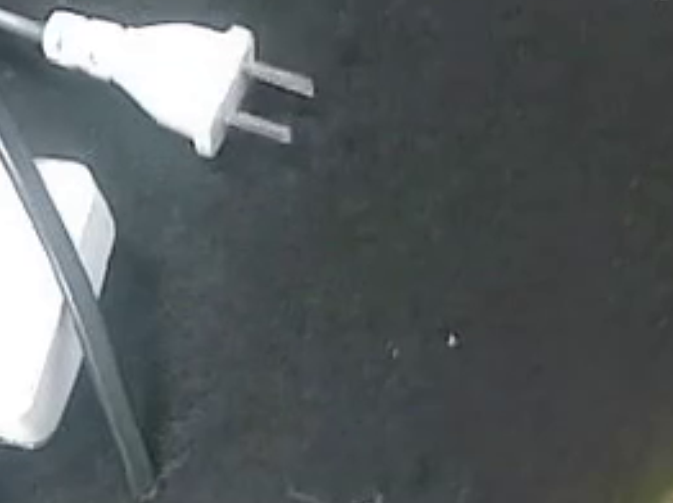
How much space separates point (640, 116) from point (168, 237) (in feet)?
0.332

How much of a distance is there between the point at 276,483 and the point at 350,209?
59mm

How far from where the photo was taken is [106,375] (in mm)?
206

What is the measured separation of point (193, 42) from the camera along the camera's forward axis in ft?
0.795

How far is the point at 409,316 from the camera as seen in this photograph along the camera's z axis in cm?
22.5

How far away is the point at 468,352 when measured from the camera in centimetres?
22.1

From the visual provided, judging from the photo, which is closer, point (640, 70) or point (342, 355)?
point (342, 355)

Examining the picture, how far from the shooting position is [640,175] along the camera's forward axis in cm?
24.0

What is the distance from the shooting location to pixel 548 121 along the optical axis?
247mm

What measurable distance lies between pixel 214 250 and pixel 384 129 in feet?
0.144

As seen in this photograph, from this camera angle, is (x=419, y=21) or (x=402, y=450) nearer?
(x=402, y=450)

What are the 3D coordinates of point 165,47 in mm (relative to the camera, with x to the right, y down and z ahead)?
(-33, -39, 242)

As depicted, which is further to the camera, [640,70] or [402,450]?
[640,70]

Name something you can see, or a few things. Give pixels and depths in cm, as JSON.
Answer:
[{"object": "loose plug", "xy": [170, 55], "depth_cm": 24.1}]

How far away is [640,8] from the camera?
0.857 feet

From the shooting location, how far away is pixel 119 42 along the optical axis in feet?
0.800

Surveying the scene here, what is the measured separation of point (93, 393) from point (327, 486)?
0.149 feet

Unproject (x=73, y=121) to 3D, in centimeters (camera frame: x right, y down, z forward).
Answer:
(-5.2, -2.5, 24.9)
